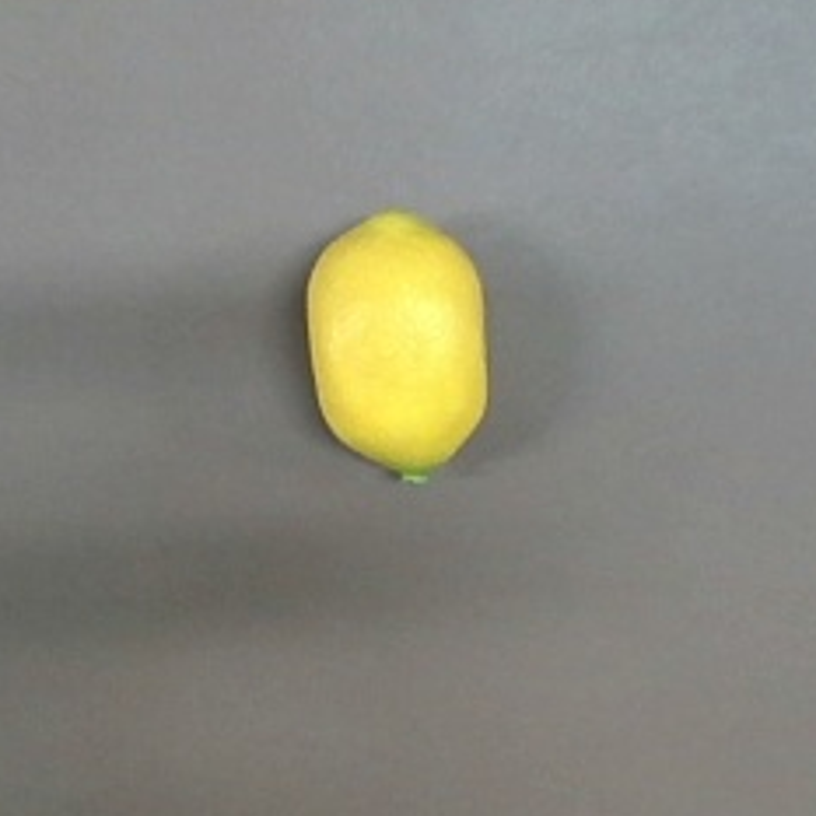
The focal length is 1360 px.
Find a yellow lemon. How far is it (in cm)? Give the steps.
Pixel: (400, 344)
Edge pixels: (397, 211), (397, 474)
Apparent size = 474 - 211 = 263 px
Physical size ≈ 8.7 cm
Depth = focal length * physical size / apparent size = 1360 * 8.7 / 263 = 45.0 cm
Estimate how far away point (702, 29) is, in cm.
46.4
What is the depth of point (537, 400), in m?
0.487
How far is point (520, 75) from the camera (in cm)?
46.6
